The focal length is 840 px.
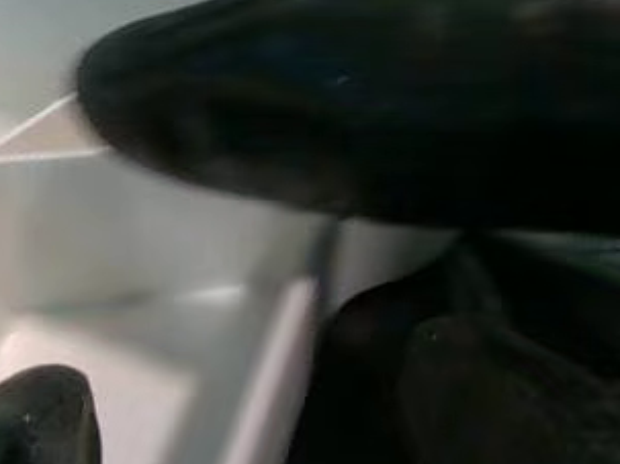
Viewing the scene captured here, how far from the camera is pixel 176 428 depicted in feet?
0.43

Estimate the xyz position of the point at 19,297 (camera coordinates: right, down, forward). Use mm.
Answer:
(-52, 12, 144)

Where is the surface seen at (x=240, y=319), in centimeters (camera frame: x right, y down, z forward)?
(-1.2, 1.5, 14.6)

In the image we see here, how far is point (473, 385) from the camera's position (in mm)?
88

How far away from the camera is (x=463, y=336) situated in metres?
0.10

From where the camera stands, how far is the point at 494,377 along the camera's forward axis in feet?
0.28

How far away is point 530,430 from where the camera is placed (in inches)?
3.03

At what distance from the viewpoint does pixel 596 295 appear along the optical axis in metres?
0.16

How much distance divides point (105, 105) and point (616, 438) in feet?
0.21

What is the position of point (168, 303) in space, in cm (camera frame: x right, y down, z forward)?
(-2.6, 1.3, 15.1)

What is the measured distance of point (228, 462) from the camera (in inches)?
4.76

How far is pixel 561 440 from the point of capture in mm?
73

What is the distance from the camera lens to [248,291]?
14.9cm
